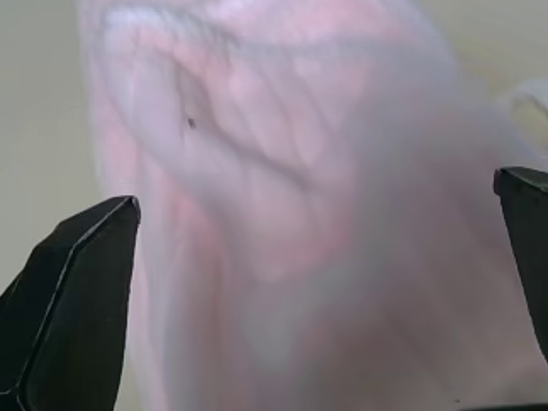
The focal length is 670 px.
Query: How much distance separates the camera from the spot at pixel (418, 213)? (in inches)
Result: 8 in
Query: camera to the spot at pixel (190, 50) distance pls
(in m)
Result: 0.23 m
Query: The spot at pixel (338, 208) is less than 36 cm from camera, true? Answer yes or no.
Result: Yes
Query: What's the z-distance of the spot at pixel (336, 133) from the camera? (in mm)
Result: 218 mm
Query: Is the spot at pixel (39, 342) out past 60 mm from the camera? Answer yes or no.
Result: Yes
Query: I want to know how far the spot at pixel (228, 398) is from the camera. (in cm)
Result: 19 cm
